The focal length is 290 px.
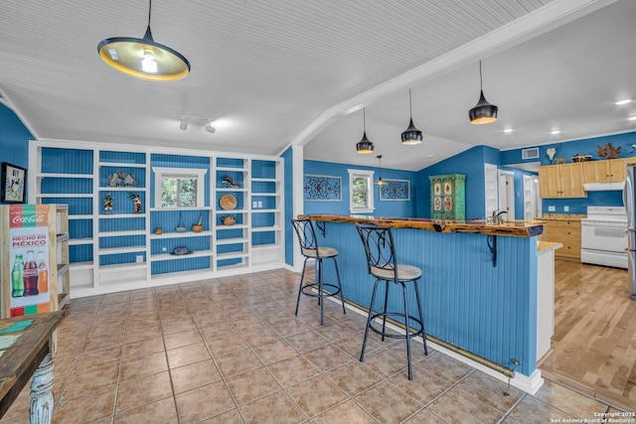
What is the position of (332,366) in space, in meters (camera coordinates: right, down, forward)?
(0.12, 1.27, 2.34)

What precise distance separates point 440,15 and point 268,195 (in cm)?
426

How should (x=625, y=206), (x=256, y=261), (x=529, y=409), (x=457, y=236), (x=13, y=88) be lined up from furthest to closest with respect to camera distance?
(x=256, y=261)
(x=625, y=206)
(x=13, y=88)
(x=457, y=236)
(x=529, y=409)

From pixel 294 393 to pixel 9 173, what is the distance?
12.9 feet

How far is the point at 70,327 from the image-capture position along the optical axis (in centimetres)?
317

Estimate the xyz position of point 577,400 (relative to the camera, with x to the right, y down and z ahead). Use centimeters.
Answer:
(172, 125, 190)

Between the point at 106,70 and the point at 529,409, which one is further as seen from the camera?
the point at 106,70

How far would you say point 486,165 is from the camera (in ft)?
24.4

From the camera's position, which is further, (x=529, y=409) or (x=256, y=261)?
(x=256, y=261)

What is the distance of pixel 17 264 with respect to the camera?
2580 mm

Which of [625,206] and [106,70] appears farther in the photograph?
[625,206]

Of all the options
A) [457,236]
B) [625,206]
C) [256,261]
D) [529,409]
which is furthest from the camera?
[256,261]

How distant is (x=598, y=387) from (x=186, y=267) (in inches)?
222

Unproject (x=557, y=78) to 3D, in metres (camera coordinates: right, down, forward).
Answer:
(3.14, -1.74, 3.75)

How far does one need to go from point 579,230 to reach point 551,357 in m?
5.12

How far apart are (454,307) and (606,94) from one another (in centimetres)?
426

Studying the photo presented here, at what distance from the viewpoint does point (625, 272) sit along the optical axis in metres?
5.09

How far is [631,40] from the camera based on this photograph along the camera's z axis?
2883 millimetres

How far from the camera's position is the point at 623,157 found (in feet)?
19.0

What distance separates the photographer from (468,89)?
4.12m

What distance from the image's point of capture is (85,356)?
2.54 metres

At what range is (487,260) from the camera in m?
2.25

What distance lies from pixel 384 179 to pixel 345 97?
493cm
